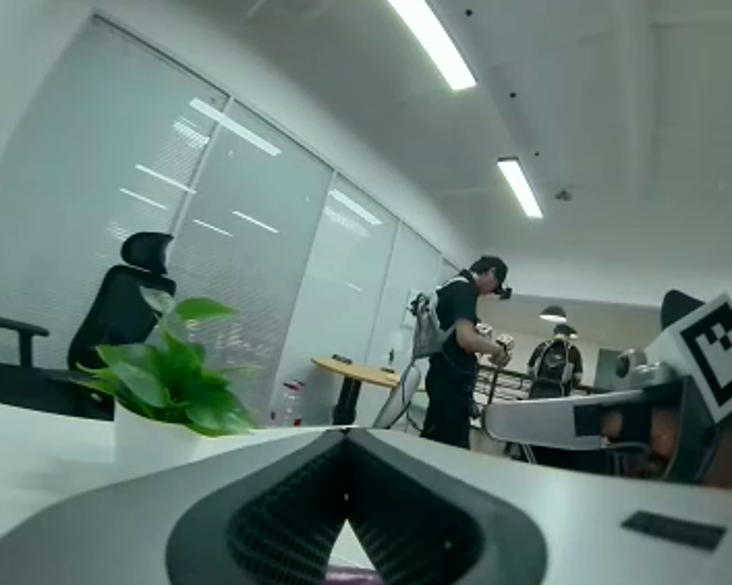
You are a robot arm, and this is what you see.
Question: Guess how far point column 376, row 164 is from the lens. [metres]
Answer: That's 3.14 m.

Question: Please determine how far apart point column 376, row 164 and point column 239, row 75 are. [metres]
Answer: That's roughly 1.63 m.

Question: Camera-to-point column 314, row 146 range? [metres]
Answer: The depth is 2.51 m.

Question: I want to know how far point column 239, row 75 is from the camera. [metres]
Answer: Close to 1.93 m.

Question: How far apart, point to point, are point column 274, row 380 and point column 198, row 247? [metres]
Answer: Just about 1.20 m.

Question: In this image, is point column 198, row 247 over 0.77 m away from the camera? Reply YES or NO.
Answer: YES

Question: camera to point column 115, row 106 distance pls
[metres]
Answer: The camera is 1.36 m from point column 115, row 106.

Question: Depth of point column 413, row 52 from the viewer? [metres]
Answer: About 2.43 m from the camera.

